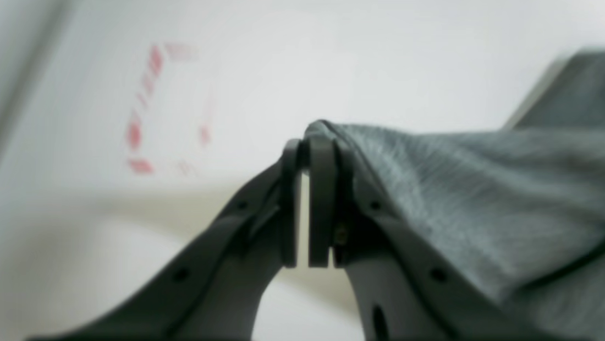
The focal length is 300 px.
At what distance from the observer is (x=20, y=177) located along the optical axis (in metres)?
0.33

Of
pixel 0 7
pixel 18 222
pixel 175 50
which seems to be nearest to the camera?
pixel 18 222

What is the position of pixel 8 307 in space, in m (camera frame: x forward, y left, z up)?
(0.259, 0.253, -0.118)

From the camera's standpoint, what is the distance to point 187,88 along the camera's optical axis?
14.04 inches

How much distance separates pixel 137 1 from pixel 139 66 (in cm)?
14.7

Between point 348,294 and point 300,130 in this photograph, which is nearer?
point 348,294

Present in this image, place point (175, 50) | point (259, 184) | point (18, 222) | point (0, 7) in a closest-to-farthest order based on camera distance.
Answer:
point (259, 184), point (18, 222), point (175, 50), point (0, 7)

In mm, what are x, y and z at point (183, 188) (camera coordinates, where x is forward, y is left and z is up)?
(293, 115, -17)

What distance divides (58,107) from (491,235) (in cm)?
48.2

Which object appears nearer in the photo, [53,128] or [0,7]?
[53,128]

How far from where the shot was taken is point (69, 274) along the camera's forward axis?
0.877 ft

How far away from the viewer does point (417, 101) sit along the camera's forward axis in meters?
0.31

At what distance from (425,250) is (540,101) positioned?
0.31 m

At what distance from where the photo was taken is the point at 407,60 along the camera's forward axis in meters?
0.33

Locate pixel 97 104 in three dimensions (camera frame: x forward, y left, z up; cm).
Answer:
(36.3, 24.3, 7.8)

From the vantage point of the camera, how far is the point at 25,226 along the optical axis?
0.30 meters

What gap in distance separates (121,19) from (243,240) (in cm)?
49.9

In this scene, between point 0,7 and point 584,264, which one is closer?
point 584,264

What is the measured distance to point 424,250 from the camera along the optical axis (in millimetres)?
68

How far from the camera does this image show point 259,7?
0.41 m

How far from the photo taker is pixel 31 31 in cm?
56.3

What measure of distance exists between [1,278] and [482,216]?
0.42 m

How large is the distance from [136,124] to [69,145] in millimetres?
76
